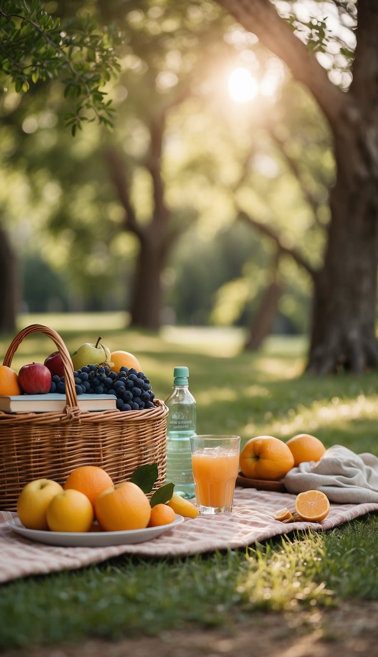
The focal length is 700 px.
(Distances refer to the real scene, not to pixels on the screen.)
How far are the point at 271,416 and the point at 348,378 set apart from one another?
203cm

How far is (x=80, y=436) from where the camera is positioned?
2931mm

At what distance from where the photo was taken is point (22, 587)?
86.9 inches

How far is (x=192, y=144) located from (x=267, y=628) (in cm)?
1831

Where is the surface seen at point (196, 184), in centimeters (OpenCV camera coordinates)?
(22, -403, 1970)

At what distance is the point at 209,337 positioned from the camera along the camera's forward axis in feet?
102

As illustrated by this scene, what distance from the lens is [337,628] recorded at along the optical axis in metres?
2.04

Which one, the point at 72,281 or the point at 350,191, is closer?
the point at 350,191

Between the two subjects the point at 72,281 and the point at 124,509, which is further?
the point at 72,281

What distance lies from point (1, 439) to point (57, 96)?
12782mm

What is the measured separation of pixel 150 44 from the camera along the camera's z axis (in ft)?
38.5

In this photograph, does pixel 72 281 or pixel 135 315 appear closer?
pixel 135 315

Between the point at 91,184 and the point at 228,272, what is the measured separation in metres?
30.5

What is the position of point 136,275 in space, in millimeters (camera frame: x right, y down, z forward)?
(-1488, -1502, 19797)

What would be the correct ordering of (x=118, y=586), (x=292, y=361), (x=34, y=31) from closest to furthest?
(x=118, y=586), (x=34, y=31), (x=292, y=361)

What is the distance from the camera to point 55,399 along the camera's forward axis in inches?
115

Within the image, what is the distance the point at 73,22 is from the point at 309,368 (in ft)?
18.0

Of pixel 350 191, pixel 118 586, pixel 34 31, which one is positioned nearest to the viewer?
pixel 118 586

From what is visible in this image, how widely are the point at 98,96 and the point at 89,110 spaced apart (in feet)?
40.6

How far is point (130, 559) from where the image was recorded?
249 cm

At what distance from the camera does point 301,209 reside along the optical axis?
21581 mm

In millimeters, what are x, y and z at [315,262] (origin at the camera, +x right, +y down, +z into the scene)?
(3952, -2045, 21893)

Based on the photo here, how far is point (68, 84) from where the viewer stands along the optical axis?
4.55m
